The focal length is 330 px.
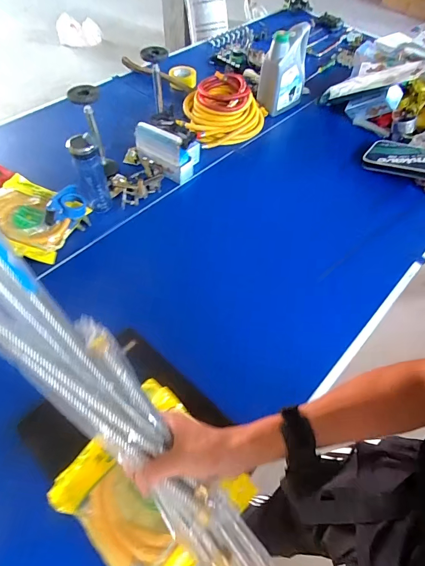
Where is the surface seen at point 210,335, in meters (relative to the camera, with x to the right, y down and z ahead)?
(-0.010, 0.225, 1.415)

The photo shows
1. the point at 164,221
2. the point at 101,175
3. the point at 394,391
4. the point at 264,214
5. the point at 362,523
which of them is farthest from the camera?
the point at 264,214

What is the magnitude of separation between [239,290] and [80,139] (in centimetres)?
82.8

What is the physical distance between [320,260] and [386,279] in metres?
0.267

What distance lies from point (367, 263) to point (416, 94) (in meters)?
0.744

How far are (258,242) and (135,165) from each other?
1.904 ft

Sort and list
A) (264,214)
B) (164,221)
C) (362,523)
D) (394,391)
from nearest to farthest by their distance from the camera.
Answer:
(394,391), (362,523), (164,221), (264,214)

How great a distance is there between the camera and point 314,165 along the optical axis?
1.339 meters

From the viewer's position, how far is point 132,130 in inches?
47.37

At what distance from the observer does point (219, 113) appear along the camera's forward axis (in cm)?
133.8

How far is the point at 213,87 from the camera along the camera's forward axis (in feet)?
4.581

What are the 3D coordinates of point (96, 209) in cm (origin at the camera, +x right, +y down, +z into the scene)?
(-38.1, -24.1, 109.6)

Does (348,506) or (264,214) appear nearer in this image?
(348,506)

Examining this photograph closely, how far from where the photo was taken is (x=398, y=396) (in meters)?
0.398

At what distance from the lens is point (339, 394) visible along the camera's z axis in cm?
41.3

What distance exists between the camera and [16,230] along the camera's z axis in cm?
95.5

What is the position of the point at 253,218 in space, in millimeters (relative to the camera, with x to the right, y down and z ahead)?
(170, -268, 1392)

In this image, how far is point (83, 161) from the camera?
95.6 centimetres

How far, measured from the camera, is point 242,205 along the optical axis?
4.463ft

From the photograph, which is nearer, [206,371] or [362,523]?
[362,523]

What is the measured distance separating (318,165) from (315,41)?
1.425 m

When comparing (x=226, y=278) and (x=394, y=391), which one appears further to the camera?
(x=226, y=278)

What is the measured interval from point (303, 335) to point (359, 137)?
889 millimetres
